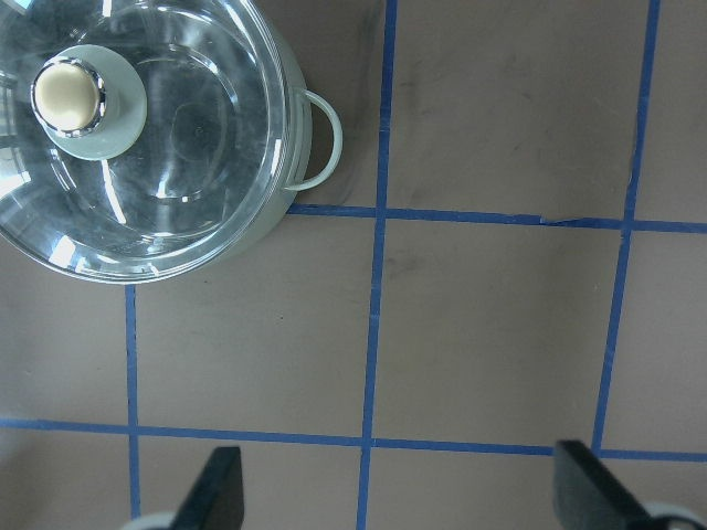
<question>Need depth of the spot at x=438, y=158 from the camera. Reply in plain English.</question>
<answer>From the viewpoint of this photo, the spot at x=438, y=158 is 19 inches away.</answer>
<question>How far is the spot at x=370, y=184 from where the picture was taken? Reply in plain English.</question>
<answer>The z-distance from the camera to the spot at x=370, y=184 is 19 inches.</answer>
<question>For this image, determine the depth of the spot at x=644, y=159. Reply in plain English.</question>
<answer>The estimated depth of the spot at x=644, y=159 from the camera is 19 inches.</answer>
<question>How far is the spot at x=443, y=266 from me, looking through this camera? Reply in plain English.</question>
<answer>In this image, the depth of the spot at x=443, y=266 is roughly 20 inches.</answer>
